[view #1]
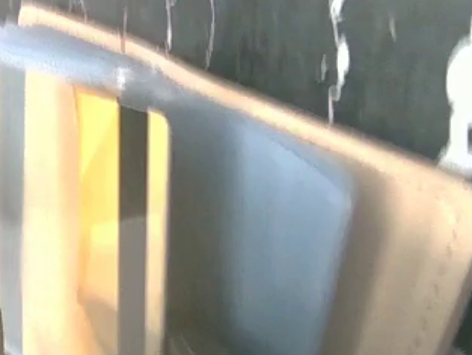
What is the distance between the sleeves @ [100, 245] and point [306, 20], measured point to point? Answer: 61 millimetres
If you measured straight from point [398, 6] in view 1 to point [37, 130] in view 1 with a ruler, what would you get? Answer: ~89 millimetres
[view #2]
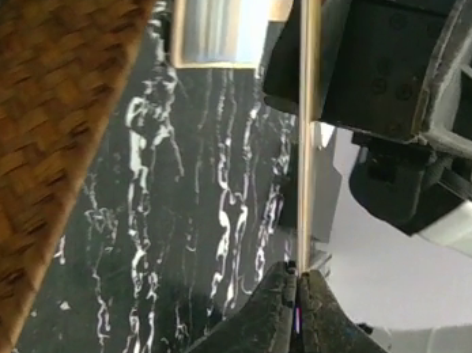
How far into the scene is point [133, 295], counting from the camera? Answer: Close to 414 millimetres.
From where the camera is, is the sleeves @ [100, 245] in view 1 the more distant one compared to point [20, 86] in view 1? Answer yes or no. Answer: no
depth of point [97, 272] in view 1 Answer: About 142 millimetres.
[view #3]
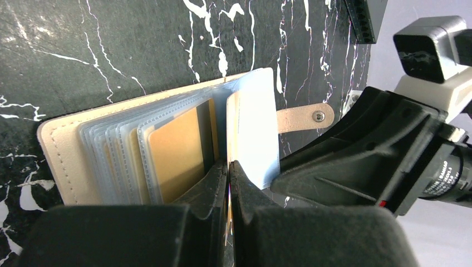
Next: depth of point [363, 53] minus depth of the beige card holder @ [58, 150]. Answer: Roughly 327 millimetres.
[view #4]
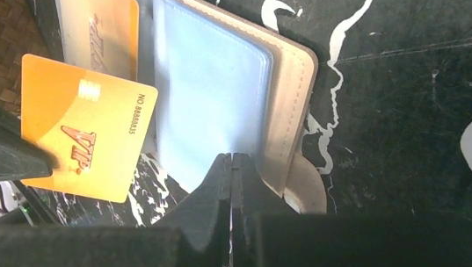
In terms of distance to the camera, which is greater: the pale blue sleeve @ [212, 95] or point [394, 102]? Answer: The pale blue sleeve @ [212, 95] is further away.
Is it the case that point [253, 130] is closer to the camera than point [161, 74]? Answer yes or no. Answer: yes
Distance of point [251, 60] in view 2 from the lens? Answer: Somewhere near 518 millimetres.
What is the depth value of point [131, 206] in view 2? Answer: About 394 millimetres.
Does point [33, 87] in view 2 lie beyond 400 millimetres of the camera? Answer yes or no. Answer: no
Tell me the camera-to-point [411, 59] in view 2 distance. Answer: The camera is 218 millimetres from point [411, 59] in view 2.
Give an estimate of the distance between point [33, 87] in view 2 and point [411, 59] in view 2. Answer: Somewhere around 145 millimetres.
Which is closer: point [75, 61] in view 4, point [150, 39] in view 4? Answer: Point [150, 39] in view 4, it seems.
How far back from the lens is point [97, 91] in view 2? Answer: Somewhere near 226 millimetres.
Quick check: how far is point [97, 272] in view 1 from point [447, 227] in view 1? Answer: I'd say 74 millimetres.
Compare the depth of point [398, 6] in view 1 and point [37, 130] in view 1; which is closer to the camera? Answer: Point [398, 6] in view 1 is closer.
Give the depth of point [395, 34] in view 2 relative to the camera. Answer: Close to 220 millimetres.
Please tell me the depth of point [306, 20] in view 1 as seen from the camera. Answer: About 120 millimetres.
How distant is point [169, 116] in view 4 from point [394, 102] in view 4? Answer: Roughly 104 millimetres in a straight line.
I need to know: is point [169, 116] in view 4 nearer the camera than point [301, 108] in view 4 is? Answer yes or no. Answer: no
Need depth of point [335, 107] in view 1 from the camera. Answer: 116 millimetres from the camera.
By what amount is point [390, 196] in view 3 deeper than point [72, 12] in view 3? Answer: Estimated 95 millimetres.
